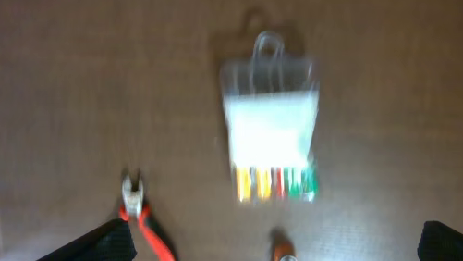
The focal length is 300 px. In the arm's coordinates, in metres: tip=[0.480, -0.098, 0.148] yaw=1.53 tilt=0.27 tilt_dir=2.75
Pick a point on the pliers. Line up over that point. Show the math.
Pliers: at (134, 208)
Going straight down, the gripper lands at: (257, 144)
Gap right in the image ≈ -0.100 m
Gap up in the image ≈ -0.058 m
Image right, in the arm's axes = (cos(yaw), sin(yaw)) = (cos(1.53), sin(1.53)) = (0.041, 0.999)
Image up, in the arm's axes = (-sin(yaw), cos(yaw)) = (-0.999, 0.041)
Move = gap right · image right + gap up · image up = -0.100 · (0.041, 0.999) + (-0.058) · (-0.999, 0.041) = (0.054, -0.102) m
New position = tip + move = (0.480, -0.098) + (0.054, -0.102) = (0.534, -0.200) m
Distance to move = √(0.054² + (-0.102)²) = 0.115 m
Lined up already (within 0.02 m)? 0.115 ≥ 0.02, so no
